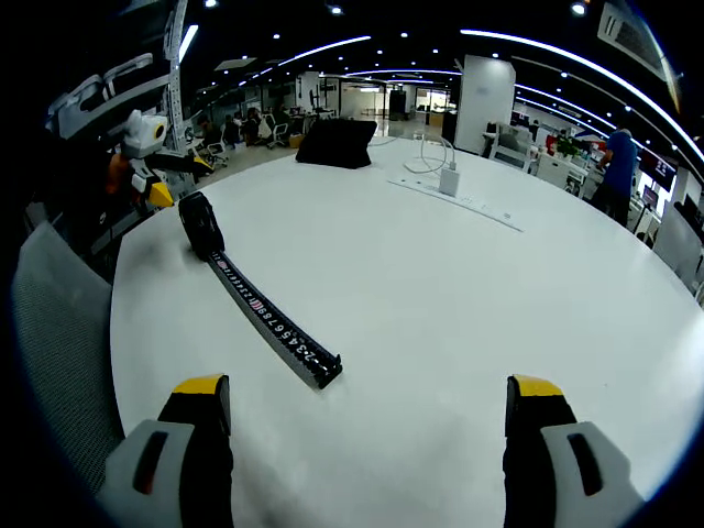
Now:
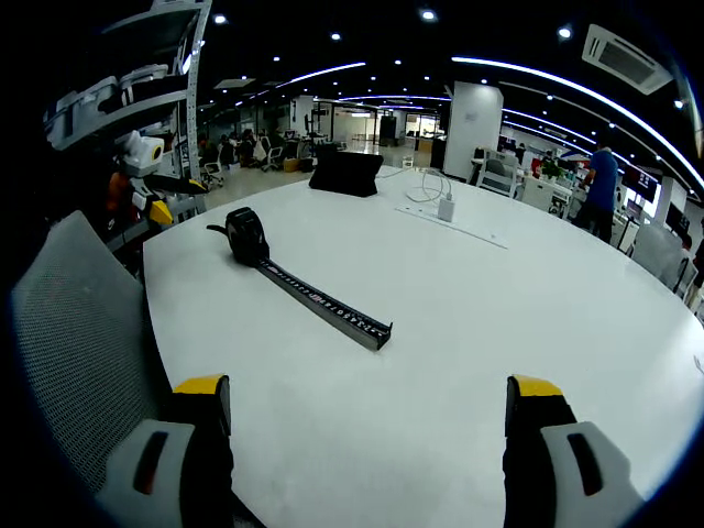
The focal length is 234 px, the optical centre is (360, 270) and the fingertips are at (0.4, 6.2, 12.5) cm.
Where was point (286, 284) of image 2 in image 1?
[230, 284]
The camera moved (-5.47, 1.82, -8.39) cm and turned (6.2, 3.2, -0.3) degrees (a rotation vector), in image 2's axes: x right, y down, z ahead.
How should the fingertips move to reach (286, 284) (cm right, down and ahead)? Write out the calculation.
In image 1: (230, 284)
Lens distortion: too large to triangulate
Depth ≈ 30.4 cm
Right of the camera ≈ -10.0 cm
Down from the camera ≈ 1.8 cm
From the fingertips = (right, down, depth) − fingertips = (-10.0, 1.8, 30.4) − (0.4, 6.2, 12.5) = (-10.4, -4.4, 17.9) cm
Would closing now pinch that exact spot? no
